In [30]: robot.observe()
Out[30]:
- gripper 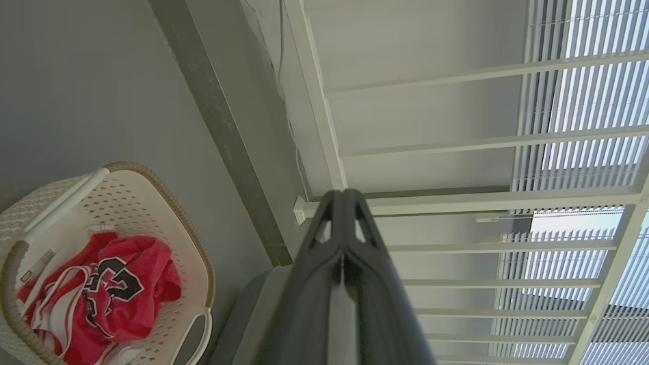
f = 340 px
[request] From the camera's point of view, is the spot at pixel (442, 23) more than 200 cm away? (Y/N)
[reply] N
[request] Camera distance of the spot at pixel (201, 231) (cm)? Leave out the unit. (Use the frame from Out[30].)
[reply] 74.7
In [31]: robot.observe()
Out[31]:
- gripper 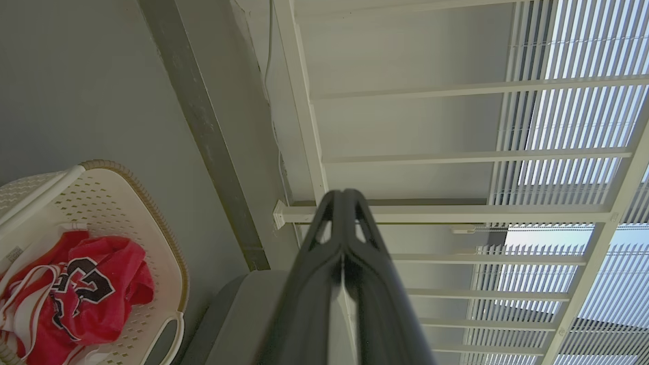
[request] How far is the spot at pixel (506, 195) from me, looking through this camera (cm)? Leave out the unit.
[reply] 104.4
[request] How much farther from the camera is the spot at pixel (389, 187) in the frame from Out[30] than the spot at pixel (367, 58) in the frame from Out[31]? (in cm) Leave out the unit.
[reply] 24.0
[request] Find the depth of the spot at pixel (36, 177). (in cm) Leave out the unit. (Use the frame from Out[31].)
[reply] 36.3
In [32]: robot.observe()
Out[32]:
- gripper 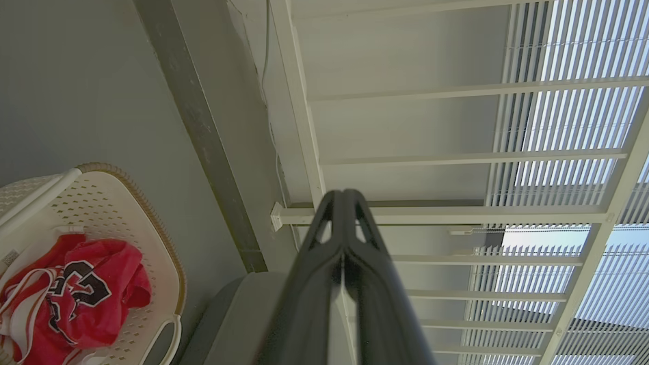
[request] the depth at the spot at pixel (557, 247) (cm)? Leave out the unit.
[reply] 108.5
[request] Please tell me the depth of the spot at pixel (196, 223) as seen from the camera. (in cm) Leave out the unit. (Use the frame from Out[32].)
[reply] 80.5
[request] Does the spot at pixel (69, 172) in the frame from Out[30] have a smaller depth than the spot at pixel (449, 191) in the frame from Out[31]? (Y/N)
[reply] Y
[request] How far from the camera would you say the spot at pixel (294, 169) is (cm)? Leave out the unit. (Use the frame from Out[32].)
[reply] 123.0
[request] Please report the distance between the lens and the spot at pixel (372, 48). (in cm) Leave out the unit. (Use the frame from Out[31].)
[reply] 99.1
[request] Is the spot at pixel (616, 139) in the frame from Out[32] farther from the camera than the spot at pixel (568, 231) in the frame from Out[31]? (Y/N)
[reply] N
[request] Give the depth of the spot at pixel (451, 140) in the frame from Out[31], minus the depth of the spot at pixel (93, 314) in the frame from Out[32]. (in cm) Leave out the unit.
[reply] 66.3
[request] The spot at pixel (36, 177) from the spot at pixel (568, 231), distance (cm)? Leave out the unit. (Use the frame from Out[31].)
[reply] 131.0
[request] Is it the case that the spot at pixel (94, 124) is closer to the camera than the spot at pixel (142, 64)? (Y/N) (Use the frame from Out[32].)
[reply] Y
